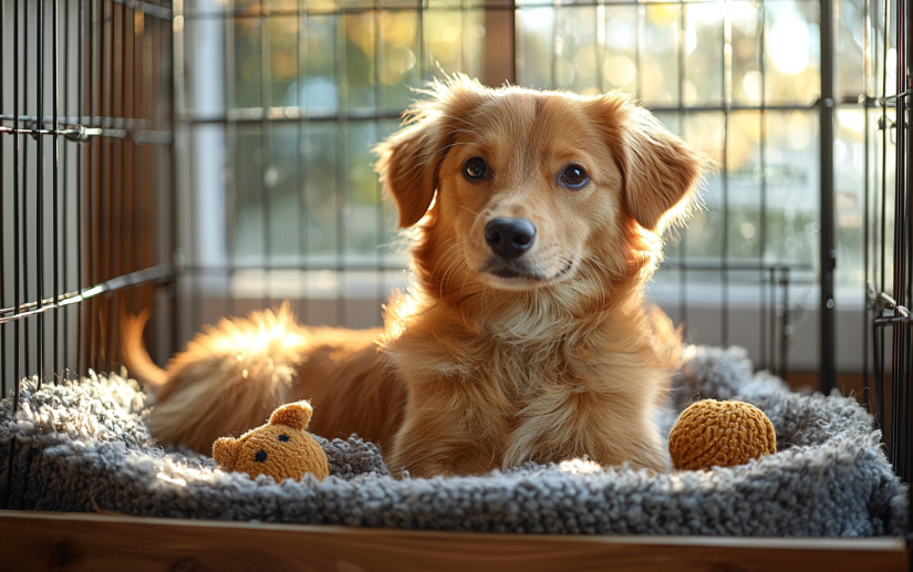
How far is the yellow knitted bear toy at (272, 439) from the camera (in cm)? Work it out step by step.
Edges: (212, 456), (327, 456)
Physical size ≈ 7.8 cm
Size in the image = 327 − 212 = 115 px
Focal length ≈ 1440 px
Distance from the camera = focal length × physical size ÷ size in the image = 1440 × 7.8 ÷ 115 = 97.7 cm
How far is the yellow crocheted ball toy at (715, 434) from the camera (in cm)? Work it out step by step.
Edges: (668, 438), (774, 427)
Physical size ≈ 7.2 cm
Size in the image = √((774 − 668)² + (438 − 427)²) = 107 px
Distance from the camera = focal length × physical size ÷ size in the image = 1440 × 7.2 ÷ 107 = 96.9 cm
